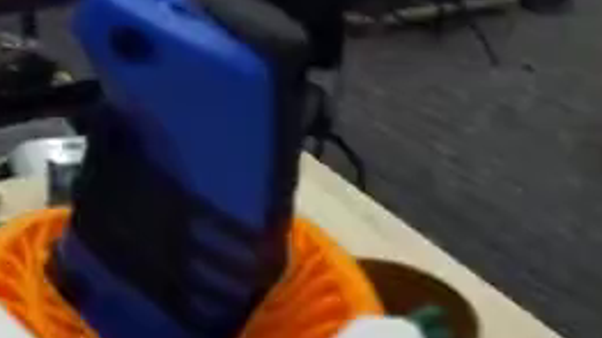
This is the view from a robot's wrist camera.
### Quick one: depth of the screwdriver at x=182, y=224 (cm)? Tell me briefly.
In camera coordinates, the screwdriver at x=182, y=224 has a depth of 16.1 centimeters.

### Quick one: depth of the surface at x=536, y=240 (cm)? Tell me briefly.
In camera coordinates, the surface at x=536, y=240 has a depth of 283.4 centimeters.

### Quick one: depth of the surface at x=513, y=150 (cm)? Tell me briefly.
In camera coordinates, the surface at x=513, y=150 has a depth of 348.6 centimeters.

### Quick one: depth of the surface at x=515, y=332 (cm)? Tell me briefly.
In camera coordinates, the surface at x=515, y=332 has a depth of 80.0 centimeters.

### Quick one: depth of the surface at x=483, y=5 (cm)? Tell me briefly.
In camera coordinates, the surface at x=483, y=5 has a depth of 509.9 centimeters.

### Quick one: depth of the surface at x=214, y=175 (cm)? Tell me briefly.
In camera coordinates, the surface at x=214, y=175 has a depth of 15.8 centimeters.

